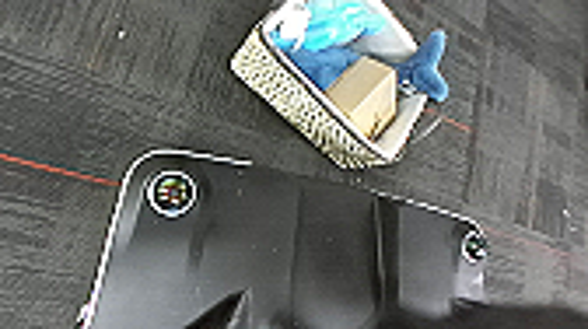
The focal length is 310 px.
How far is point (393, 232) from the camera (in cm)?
53.4
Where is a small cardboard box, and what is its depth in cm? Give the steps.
Location: (362, 92)
Edge pixels: (347, 116), (391, 71)
Size in the image = sqrt((391 - 347)**2 + (116 - 71)**2) = 63 px
Actual size ~ 12.9 cm
Depth = focal length * actual size / size in the image = 310 * 12.9 / 63 = 63.5 cm
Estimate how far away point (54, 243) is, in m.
0.548
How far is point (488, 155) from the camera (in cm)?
107.2
